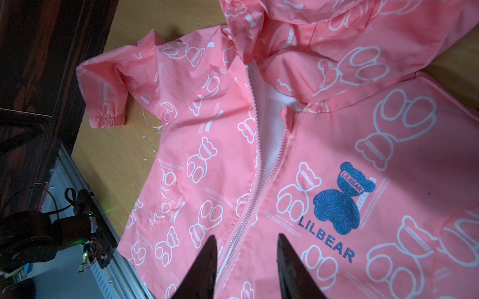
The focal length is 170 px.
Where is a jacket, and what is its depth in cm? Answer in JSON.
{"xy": [316, 142], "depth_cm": 19.1}
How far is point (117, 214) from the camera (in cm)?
39.3
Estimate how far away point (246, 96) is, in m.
0.238
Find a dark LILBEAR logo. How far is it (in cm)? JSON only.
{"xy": [335, 204], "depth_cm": 18.3}
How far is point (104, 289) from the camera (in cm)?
39.0
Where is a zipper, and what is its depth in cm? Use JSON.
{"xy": [262, 184], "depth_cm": 22.0}
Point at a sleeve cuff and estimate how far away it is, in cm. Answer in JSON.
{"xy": [110, 120], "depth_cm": 36.9}
